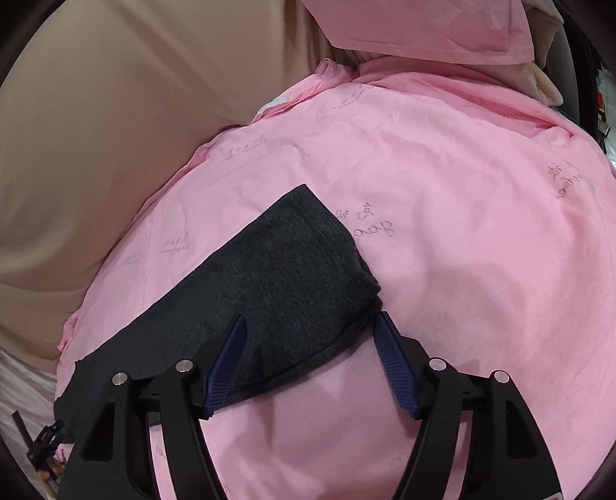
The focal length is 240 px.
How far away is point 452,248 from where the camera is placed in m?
0.12

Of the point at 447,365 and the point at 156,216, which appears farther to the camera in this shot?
the point at 156,216

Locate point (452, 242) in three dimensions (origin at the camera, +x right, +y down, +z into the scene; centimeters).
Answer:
(8.1, -1.0, 11.6)

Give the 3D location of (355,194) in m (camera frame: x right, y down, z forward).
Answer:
(0.035, -0.050, 0.171)

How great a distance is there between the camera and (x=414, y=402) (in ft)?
0.20

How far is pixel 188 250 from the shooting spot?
23.1 cm

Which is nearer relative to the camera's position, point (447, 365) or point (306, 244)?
point (447, 365)

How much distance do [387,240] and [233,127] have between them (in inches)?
16.03

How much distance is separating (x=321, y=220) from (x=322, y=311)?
0.204ft

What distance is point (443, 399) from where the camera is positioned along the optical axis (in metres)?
0.06

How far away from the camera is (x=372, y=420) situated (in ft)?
0.31

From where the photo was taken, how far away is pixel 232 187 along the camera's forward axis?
267mm

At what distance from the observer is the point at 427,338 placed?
0.10 m

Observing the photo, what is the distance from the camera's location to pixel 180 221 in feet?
0.97

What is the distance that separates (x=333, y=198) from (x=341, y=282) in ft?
0.25

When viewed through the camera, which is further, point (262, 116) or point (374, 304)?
point (262, 116)

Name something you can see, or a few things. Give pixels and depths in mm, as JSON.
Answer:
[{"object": "pink sheet", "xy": [462, 269], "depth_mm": 106}]

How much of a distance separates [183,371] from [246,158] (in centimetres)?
29.3
